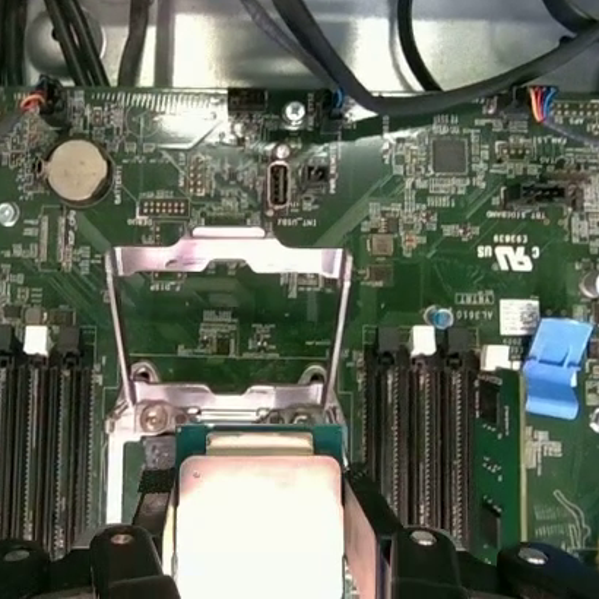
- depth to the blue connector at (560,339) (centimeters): 18
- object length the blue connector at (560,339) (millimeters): 31
